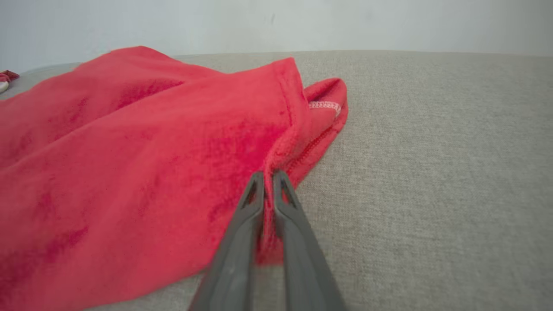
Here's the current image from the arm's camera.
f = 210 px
nearest pick (the surface at x=373, y=133, the surface at x=455, y=277)	The surface at x=455, y=277.
distance camera to the surface at x=361, y=246	9.9 centimetres.
sensor-to-surface at x=442, y=253 distance	9.4 centimetres.
the surface at x=386, y=204 distance to camera	11.2 centimetres.
the surface at x=187, y=30 camera range	46.6 centimetres.
the surface at x=274, y=32 depth value	43.9 centimetres.
